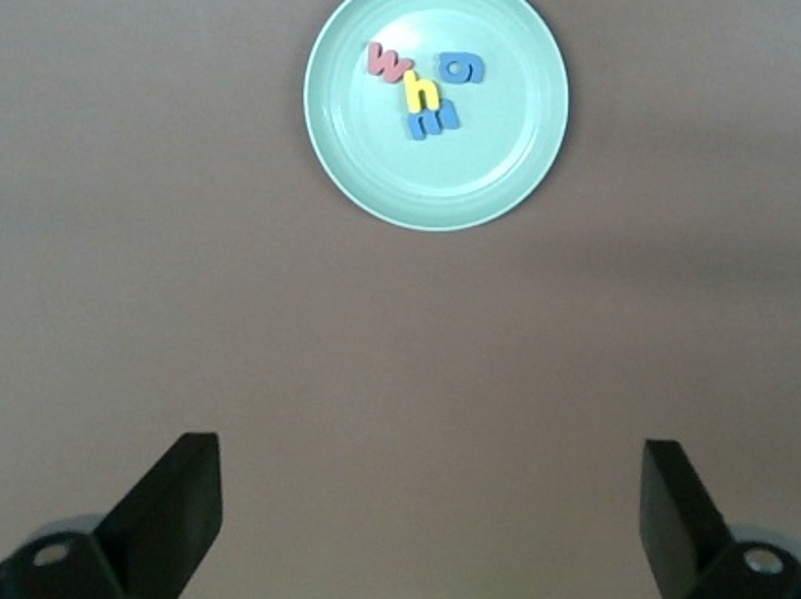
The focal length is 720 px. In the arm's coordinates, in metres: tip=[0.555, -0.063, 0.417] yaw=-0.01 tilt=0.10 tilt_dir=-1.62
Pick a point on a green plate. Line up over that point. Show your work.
Green plate: at (435, 187)
Going straight down, the gripper lands at: (466, 184)
Gap right in the image ~ -0.025 m
Gap up in the image ~ -0.002 m
Image right, in the arm's axes = (cos(yaw), sin(yaw)) = (cos(-0.01), sin(-0.01)) = (1.000, -0.010)
Image up, in the arm's axes = (-sin(yaw), cos(yaw)) = (0.010, 1.000)
Move = gap right * image right + gap up * image up = -0.025 * (1.000, -0.010) + (-0.002) * (0.010, 1.000) = (-0.025, -0.002) m
Goal = tip + move = (0.555, -0.063) + (-0.025, -0.002) = (0.530, -0.065) m
Length of the move = sqrt((-0.025)**2 + (-0.002)**2) = 0.025 m
Lined up before the move (within 0.02 m)? 0.025 >= 0.02, so no
